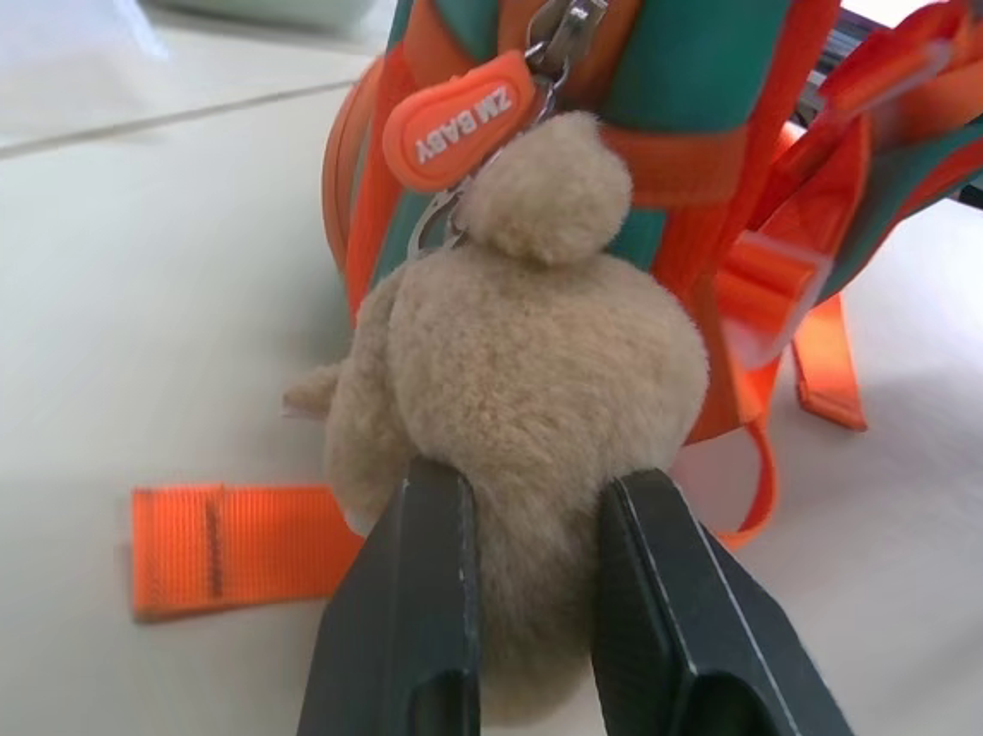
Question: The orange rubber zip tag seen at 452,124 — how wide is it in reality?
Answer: Close to 11 mm.

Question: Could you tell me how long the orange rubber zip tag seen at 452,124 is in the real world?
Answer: About 23 mm, I think.

